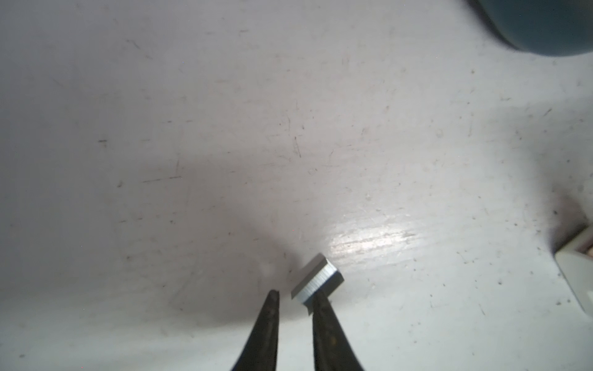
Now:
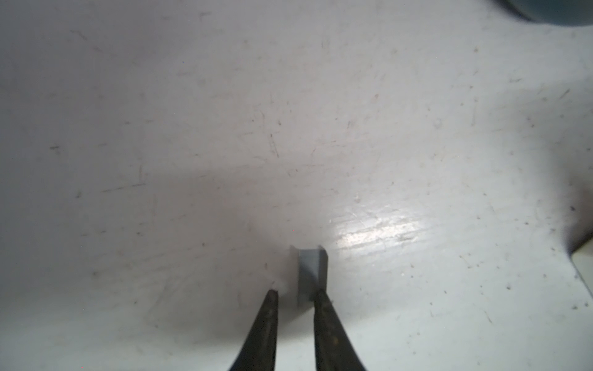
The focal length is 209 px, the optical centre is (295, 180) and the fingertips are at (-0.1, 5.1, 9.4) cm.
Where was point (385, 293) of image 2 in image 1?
[391, 284]
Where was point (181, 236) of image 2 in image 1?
[209, 226]
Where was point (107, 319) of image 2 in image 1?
[136, 301]
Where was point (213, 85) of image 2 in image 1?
[247, 92]
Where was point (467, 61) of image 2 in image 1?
[464, 80]
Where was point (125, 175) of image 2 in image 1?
[163, 168]
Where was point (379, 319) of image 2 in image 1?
[384, 309]
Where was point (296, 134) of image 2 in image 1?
[316, 138]
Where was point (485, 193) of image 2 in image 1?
[480, 196]
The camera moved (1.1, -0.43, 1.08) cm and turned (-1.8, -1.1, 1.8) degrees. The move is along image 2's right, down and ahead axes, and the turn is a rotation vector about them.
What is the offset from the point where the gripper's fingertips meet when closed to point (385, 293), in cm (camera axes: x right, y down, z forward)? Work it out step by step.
In image 1: (391, 284)
Lens distortion: small
Corrected for the turn = (391, 284) rotated by (1.8, 1.1, -1.8) degrees = (398, 274)
Shift in y = 274 - 293 = -19 px
Pixels from centre = 274 - 180 = 94 px
Depth = (focal length * move down - pixels from centre * move ahead) / shift = (209 * (-0.43) - 94 * 1.08) / (-19) = (-89.87 - 101.52) / (-19) = -191.39 / (-19) = 10.1 cm
Right of the camera ≈ 4.4 cm
Down from the camera ≈ 5.1 cm
From the fingertips = (right, down, depth) - fingertips = (4.4, 5.1, 10.1) - (-0.1, 5.1, 9.4) = (4.5, 0.0, 0.7) cm
If I closed now, would that point be between the fingertips? maybe
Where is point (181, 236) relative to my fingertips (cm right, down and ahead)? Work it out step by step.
In image 1: (209, 226)
Lens distortion: small
Corrected for the turn = (209, 226) rotated by (1.8, 1.1, -1.8) degrees = (216, 221)
Shift in x = 216 - 181 = 35 px
Pixels from centre = 216 - 295 = -79 px
Depth = (focal length * move right - pixels from centre * move ahead) / shift = (209 * 1.1 - (-79) * 1.08) / 35 = (229.9 - (-85.32)) / 35 = 315.22 / 35 = 9.0 cm
Right of the camera = (x - centre x) * depth / focal length = (181 - 295) * 9.0 / 209 = -4.9 cm
Down from the camera = (y - centre y) * depth / focal length = (236 - 180) * 9.0 / 209 = 2.4 cm
From the fingertips = (right, down, depth) - fingertips = (-4.9, 2.4, 9.0) - (-0.1, 5.1, 9.4) = (-4.8, -2.7, -0.4) cm
If I closed now, would that point be between the fingertips? no
